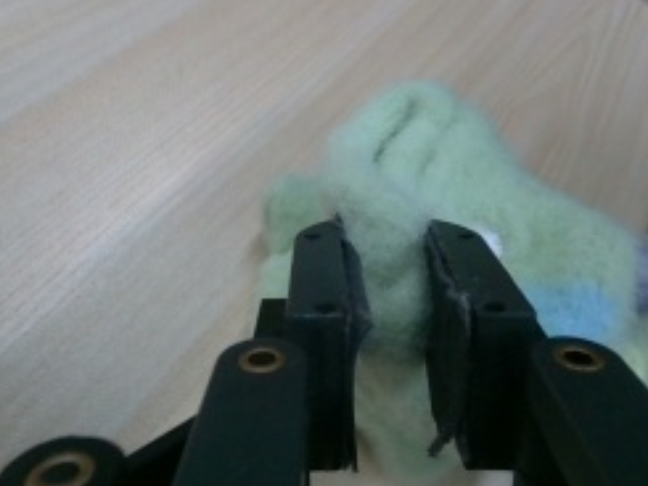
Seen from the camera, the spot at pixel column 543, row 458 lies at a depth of 6.9 cm.
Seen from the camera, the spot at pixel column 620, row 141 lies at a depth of 25.4 cm.
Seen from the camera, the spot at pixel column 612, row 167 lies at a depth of 24.3 cm.
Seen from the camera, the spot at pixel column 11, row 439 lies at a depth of 12.7 cm.
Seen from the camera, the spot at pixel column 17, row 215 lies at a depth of 14.9 cm.
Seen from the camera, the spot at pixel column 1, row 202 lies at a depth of 14.9 cm.
